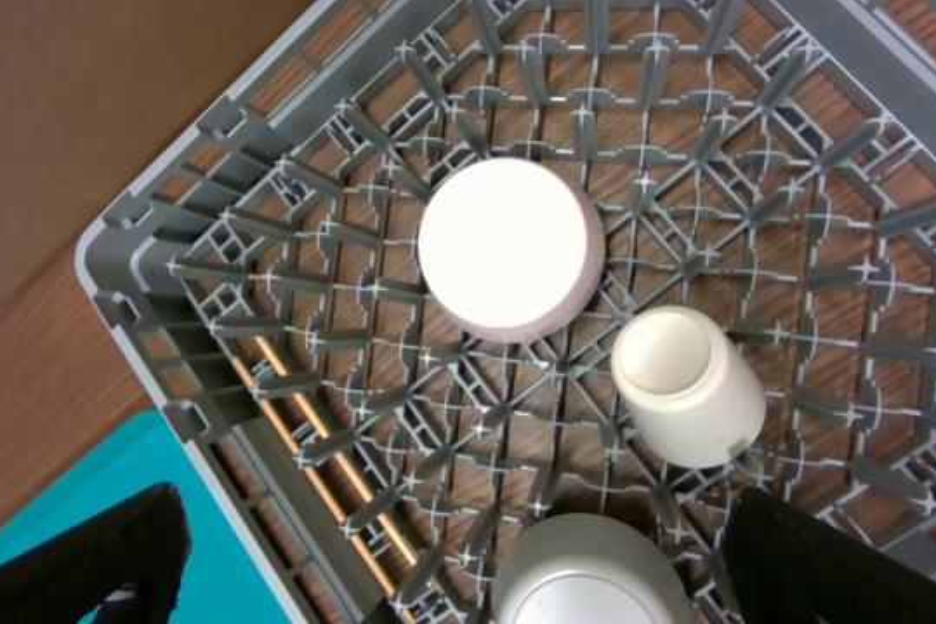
The estimated width of the cup at (685, 378) is 6.3 cm.
The camera is separated from the cup at (685, 378) by 27.1 cm.
